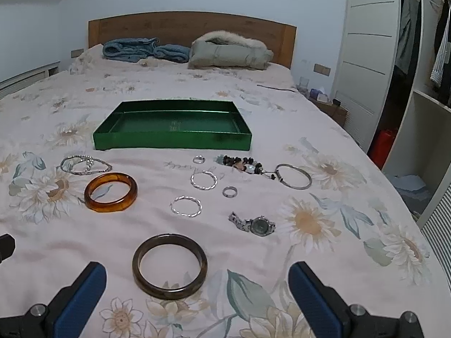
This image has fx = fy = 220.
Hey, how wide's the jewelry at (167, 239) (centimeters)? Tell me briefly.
The jewelry at (167, 239) has a width of 7.3cm.
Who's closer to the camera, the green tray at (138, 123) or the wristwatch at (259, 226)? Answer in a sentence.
Of the green tray at (138, 123) and the wristwatch at (259, 226), the lower depth value goes to the wristwatch.
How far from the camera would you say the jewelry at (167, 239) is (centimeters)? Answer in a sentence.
The jewelry at (167, 239) has a depth from the camera of 23.6cm.
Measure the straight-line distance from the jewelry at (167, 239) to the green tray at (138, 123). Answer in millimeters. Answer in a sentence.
The green tray at (138, 123) lies at a distance from the jewelry at (167, 239) of about 347mm.
